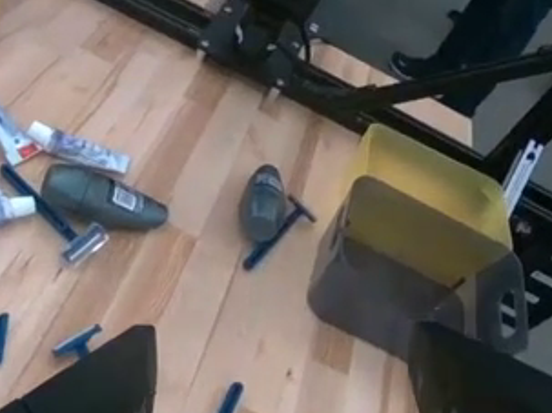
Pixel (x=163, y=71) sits 72.4 cm from the camera.
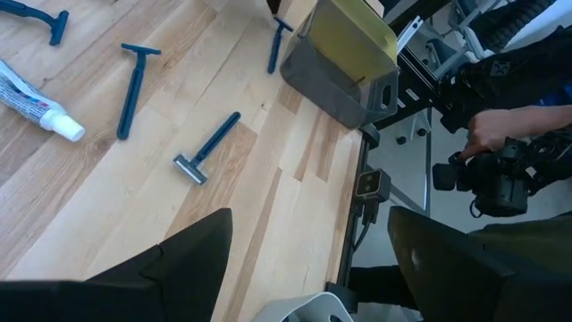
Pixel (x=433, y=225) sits 8.6 cm from the camera.
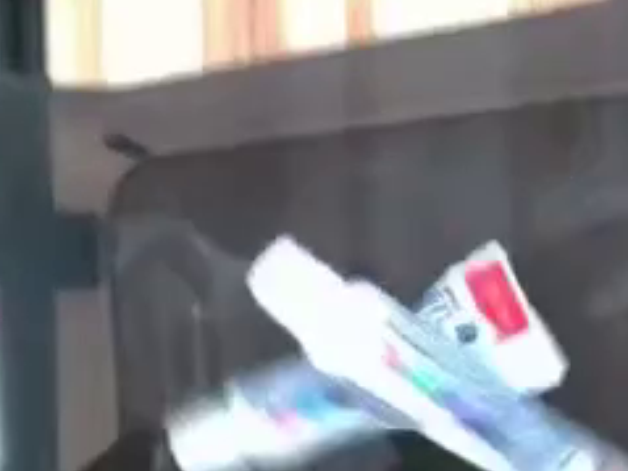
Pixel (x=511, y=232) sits 23.4 cm from the camera.
